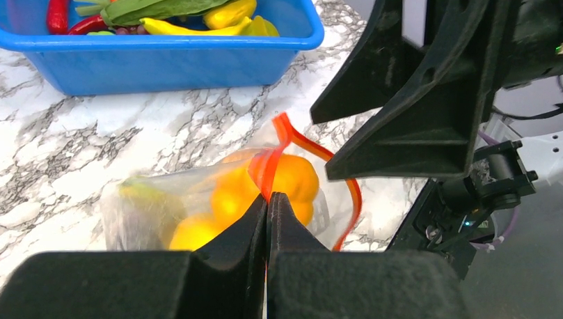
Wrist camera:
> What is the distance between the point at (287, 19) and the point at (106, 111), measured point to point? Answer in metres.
0.312 metres
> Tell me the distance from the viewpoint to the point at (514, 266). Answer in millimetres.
509 millimetres
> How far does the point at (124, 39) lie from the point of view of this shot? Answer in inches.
13.0 inches
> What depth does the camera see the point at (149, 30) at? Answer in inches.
16.4 inches
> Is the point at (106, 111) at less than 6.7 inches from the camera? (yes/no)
no
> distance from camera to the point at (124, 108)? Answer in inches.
16.9 inches
